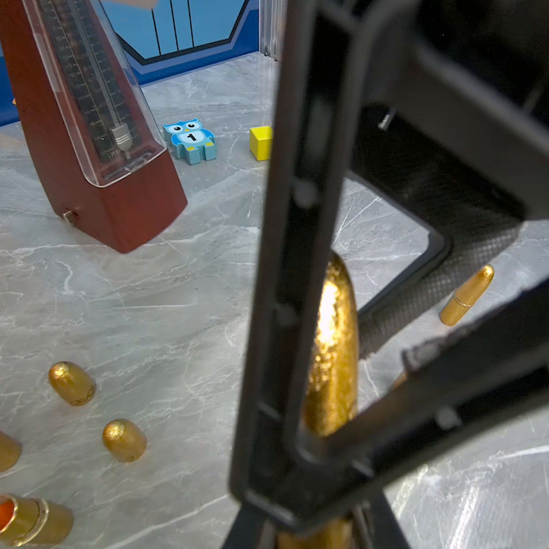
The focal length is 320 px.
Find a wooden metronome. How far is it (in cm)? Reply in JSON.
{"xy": [98, 149], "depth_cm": 26.2}
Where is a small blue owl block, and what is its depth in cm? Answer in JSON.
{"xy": [190, 137], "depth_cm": 41.3}
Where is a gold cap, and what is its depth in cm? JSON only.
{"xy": [73, 384], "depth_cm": 21.1}
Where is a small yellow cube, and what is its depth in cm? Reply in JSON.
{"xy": [260, 134], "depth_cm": 42.4}
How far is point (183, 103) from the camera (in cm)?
50.1
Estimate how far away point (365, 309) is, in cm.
10.0
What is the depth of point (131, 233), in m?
0.30
